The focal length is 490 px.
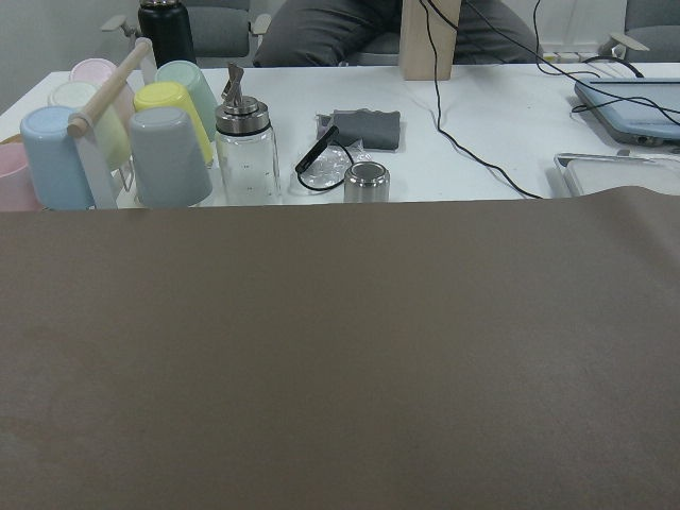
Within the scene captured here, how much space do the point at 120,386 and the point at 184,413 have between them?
0.048 metres

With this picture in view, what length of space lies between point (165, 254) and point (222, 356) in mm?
122

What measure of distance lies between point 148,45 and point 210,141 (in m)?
0.150

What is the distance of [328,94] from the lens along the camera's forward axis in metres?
0.933

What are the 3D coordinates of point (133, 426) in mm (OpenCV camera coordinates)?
(-119, 97, 283)

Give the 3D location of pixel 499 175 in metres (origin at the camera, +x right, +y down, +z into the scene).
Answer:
(0.228, -0.118, 0.708)

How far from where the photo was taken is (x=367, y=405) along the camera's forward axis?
0.969 ft

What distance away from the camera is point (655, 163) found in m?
0.688

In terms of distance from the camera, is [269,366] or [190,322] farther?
[190,322]

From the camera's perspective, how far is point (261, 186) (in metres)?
0.496

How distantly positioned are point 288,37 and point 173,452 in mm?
1000

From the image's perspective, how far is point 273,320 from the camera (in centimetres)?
34.6

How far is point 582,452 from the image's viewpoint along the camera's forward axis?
10.75 inches

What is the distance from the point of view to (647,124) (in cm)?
76.8

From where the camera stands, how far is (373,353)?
32.5cm

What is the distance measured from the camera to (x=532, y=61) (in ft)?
3.632

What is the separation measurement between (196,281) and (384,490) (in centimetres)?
20.7

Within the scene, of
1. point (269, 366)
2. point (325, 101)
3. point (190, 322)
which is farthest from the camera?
point (325, 101)

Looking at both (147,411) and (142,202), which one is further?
(142,202)

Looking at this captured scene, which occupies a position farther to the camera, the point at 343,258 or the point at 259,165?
the point at 259,165

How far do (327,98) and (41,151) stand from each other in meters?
0.561

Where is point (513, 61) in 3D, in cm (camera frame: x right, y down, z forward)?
(38.7, -44.0, 110.3)

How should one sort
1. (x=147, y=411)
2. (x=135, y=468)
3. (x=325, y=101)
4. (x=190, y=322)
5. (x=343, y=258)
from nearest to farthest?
(x=135, y=468), (x=147, y=411), (x=190, y=322), (x=343, y=258), (x=325, y=101)
